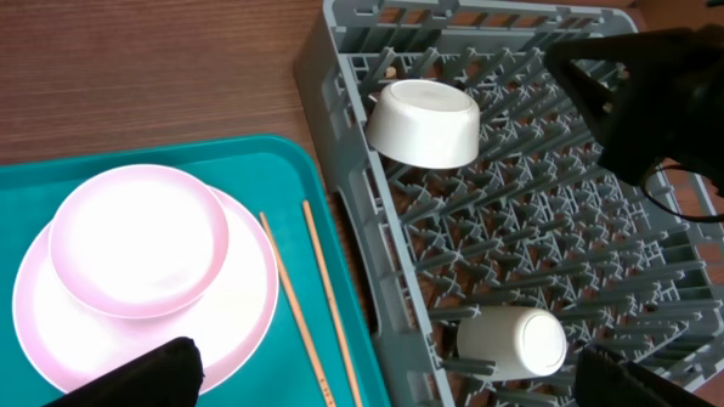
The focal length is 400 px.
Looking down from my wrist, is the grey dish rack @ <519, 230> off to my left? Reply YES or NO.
NO
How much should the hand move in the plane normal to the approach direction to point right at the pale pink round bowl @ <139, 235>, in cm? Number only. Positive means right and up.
-21.5, -8.8
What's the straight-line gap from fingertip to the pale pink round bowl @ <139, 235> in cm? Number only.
32.4
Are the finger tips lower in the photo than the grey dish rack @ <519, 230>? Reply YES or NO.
YES
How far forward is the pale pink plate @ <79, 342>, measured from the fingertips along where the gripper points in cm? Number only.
15.9
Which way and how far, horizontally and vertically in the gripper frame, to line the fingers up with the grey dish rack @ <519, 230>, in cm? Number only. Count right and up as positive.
16.1, -15.5
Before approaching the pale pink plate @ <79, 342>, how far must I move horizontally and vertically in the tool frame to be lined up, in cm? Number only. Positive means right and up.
-24.1, -14.6
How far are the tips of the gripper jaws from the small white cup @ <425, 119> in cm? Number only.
31.0
